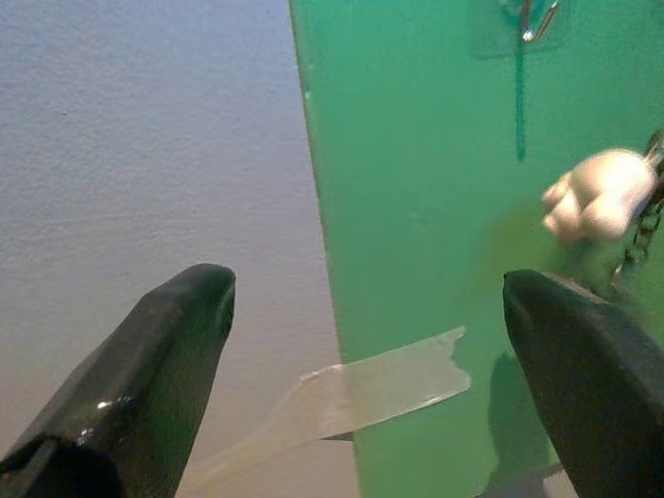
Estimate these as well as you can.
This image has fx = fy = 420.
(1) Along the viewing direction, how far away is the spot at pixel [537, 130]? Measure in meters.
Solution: Around 0.199 meters.
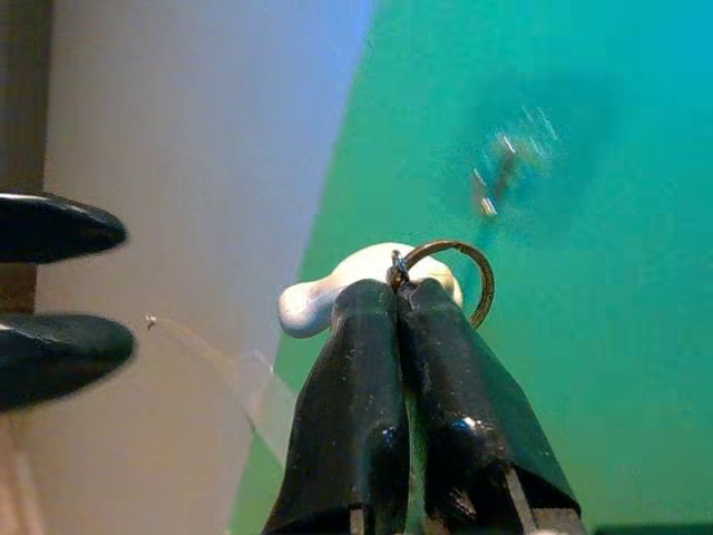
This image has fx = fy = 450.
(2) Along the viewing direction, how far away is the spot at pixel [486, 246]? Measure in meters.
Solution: Around 0.168 meters.
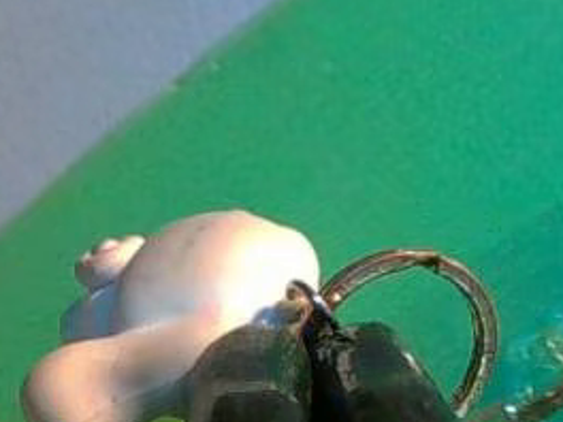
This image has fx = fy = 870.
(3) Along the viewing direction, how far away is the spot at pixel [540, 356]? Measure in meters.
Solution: Around 0.133 meters.
